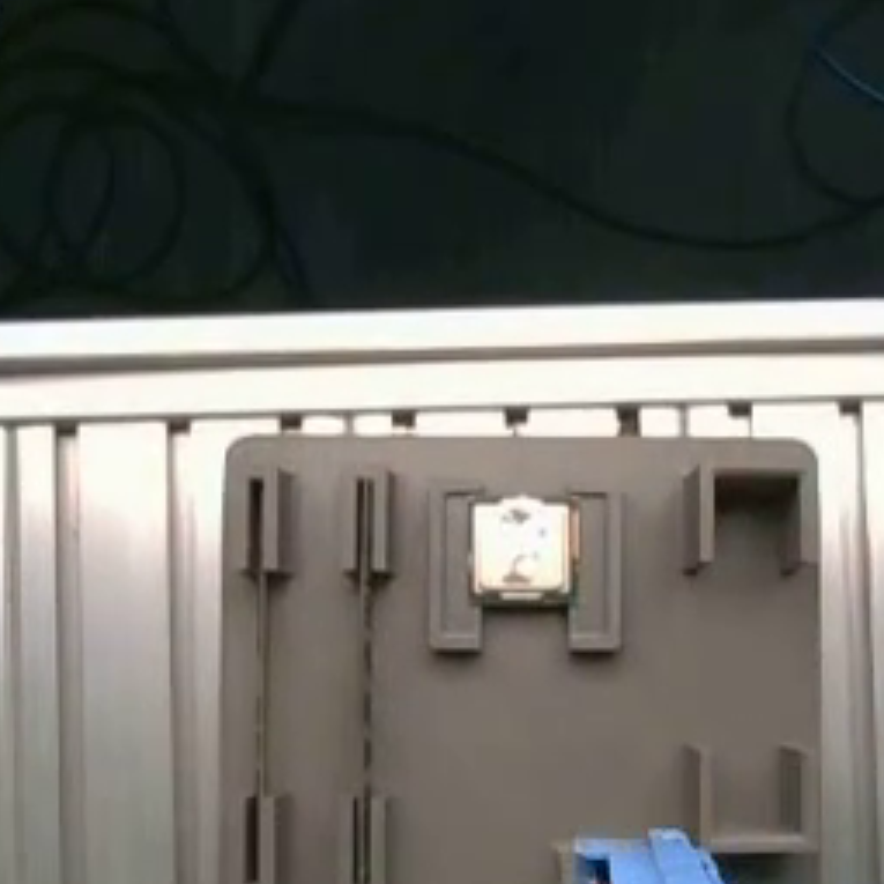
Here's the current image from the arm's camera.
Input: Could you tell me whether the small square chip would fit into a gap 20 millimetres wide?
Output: No.
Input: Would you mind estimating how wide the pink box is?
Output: There isn't a pink box in this view.
